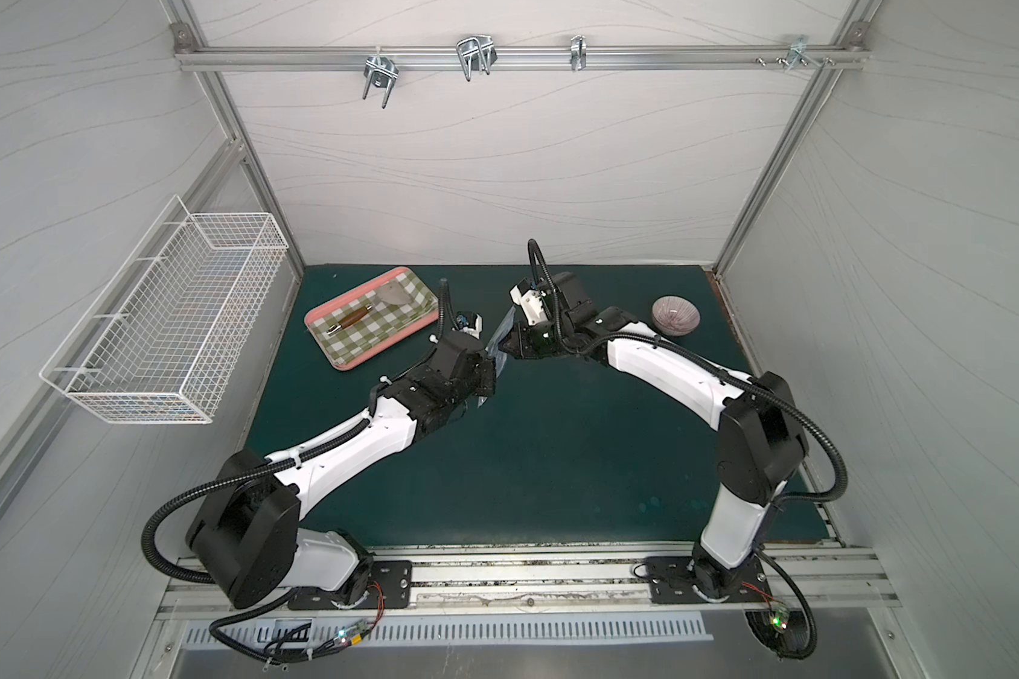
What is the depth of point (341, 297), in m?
1.16
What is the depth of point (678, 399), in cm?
56.7
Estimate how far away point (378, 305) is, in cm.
113.2
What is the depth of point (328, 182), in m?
1.04
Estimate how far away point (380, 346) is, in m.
1.06
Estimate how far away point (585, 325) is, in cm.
65.1
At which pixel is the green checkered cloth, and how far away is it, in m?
(383, 311), 1.132 m
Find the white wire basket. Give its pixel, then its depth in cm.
(201, 282), 77.0 cm
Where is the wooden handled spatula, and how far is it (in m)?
(392, 291), 1.157 m
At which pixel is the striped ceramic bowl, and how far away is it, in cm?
(674, 315), 111.6 cm
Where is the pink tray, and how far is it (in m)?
(350, 328), 1.092 m
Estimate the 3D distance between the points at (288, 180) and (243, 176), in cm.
9.2
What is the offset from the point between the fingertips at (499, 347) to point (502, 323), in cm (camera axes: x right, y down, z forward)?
0.6, -4.5, 1.6
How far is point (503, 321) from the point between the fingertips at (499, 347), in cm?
5.2
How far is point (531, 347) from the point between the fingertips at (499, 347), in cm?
10.9
